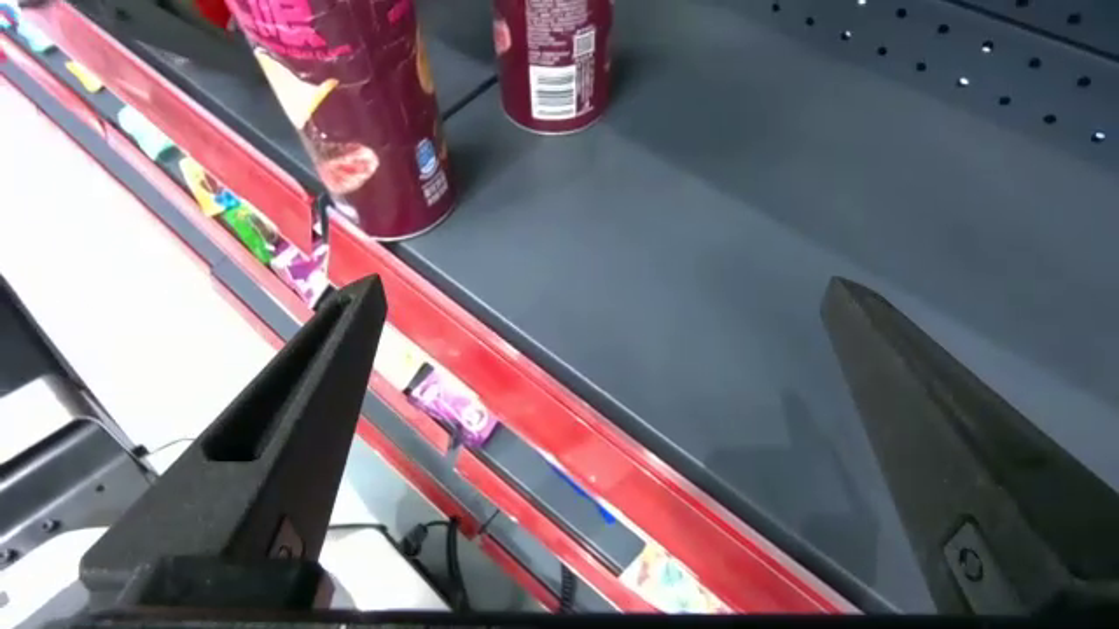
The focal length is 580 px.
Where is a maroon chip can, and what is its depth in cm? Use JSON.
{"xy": [340, 53], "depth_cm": 19.4}
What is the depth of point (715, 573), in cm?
23.0
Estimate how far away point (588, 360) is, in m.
0.258
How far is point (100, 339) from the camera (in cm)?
132.9
